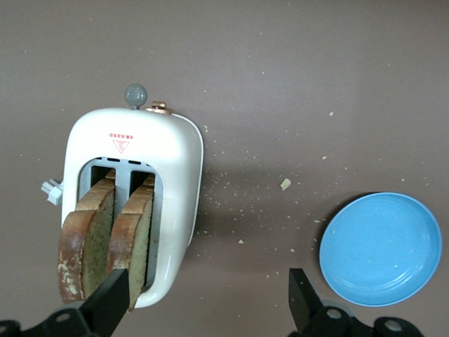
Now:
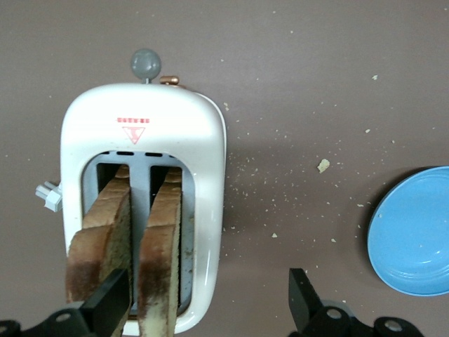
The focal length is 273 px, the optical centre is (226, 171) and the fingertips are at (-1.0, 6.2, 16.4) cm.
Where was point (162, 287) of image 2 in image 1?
[125, 255]
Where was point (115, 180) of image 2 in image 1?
[104, 180]
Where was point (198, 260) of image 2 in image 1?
[162, 247]
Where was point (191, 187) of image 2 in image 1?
[161, 189]
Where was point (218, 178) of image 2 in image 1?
[183, 185]
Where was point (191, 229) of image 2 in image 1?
[158, 222]
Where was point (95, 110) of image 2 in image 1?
[94, 126]
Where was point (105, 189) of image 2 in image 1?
[95, 185]
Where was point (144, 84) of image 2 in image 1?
[132, 110]
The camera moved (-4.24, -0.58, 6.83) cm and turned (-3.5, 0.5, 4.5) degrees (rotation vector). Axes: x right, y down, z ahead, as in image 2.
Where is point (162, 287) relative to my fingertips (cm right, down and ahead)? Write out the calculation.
Match in image 1: (125, 255)
Lens distortion: small
Without the rotation = (125, 255) rotated by (3.5, -0.5, -4.5) degrees = (130, 245)
Shift in y = 245 - 287 = -42 px
Pixels from centre = 245 - 171 = 74 px
Depth = (focal length · move down - pixels from centre · move ahead) / shift = (273 · (-0.58) - 74 · 6.83) / (-42) = (-158.34 - 505.42) / (-42) = -663.76 / (-42) = 15.8 cm
Right of the camera = (x - centre x) · depth / focal length = (162 - 226) · 15.8 / 273 = -3.7 cm
Down from the camera = (y - centre y) · depth / focal length = (287 - 171) · 15.8 / 273 = 6.7 cm
Offset = (right, down, depth) - fingertips = (-3.7, 6.7, 15.8) - (-1.0, 6.2, 16.4) = (-2.7, 0.5, -0.6) cm
Would the fingertips close on that exact spot? maybe
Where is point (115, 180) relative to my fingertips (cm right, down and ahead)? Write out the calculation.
Match in image 1: (104, 180)
Lens distortion: small, but the point shifts too little to triangulate reliably
Depth ≈ 22.2 cm
Right of the camera = (x - centre x) · depth / focal length = (115 - 226) · 22.2 / 273 = -9.0 cm
Down from the camera = (y - centre y) · depth / focal length = (180 - 171) · 22.2 / 273 = 0.7 cm
Offset = (right, down, depth) - fingertips = (-9.0, 0.7, 22.2) - (-1.0, 6.2, 16.4) = (-8.0, -5.5, 5.8) cm
Would the fingertips close on that exact spot? no
